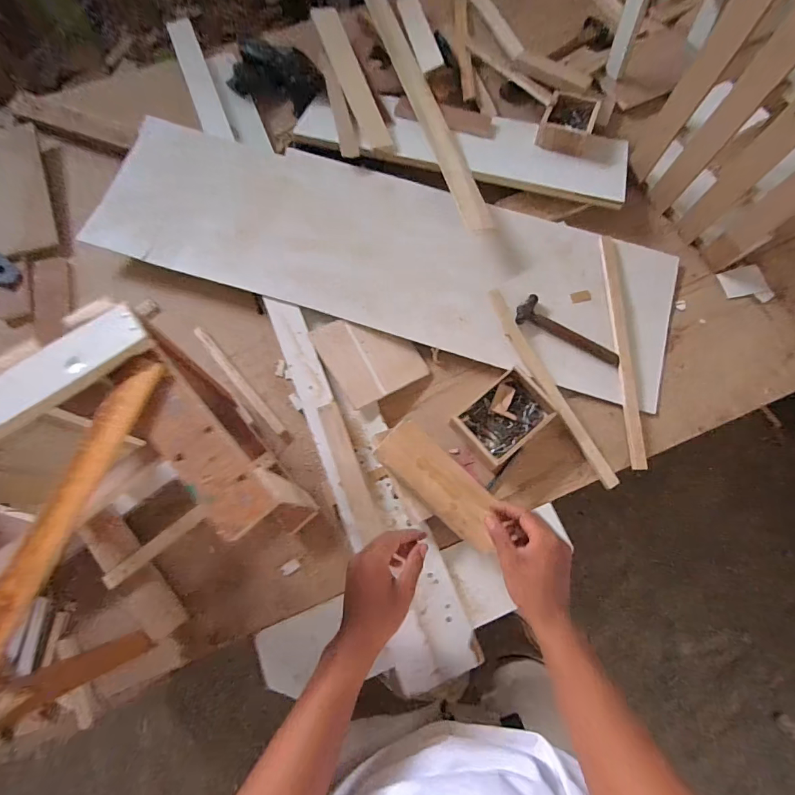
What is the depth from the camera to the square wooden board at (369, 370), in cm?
70.4
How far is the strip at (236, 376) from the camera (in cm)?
70.7
